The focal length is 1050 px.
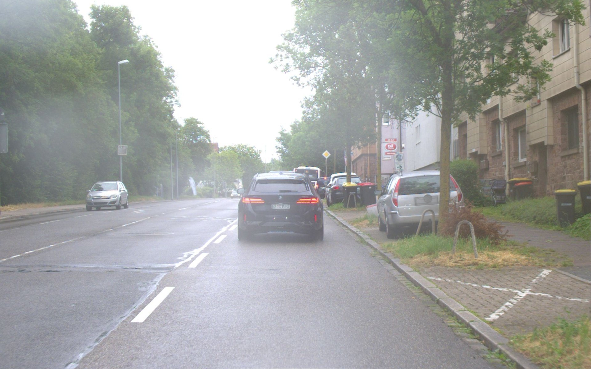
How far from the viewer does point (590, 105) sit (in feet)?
93.0

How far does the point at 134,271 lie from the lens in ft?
52.1

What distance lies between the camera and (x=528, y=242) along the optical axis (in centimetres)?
1926

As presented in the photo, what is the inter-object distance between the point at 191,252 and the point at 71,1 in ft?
118

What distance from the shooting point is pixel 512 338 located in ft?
31.0

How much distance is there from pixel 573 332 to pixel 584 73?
2085 centimetres

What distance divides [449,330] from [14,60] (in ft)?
149

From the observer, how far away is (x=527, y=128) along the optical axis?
36.3 meters

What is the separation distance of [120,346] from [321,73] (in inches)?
1481

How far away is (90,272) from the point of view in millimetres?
15575

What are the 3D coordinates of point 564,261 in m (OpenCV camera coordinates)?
(4.05, 1.20, 15.76)

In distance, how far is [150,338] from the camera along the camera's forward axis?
946cm

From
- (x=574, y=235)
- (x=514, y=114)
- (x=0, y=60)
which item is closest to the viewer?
(x=574, y=235)

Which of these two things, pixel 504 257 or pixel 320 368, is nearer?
pixel 320 368

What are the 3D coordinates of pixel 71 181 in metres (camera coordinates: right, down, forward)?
(-14.16, 0.08, 67.38)

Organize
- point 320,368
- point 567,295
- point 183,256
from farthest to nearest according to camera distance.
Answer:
point 183,256, point 567,295, point 320,368

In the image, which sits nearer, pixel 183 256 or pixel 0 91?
pixel 183 256

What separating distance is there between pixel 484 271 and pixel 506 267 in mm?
339

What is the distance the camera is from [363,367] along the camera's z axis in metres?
8.18

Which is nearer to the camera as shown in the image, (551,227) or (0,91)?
(551,227)

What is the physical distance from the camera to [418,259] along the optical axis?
55.9 feet

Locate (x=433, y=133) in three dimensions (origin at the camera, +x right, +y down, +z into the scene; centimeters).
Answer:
(759, -253, 5708)

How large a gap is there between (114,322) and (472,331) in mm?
3555
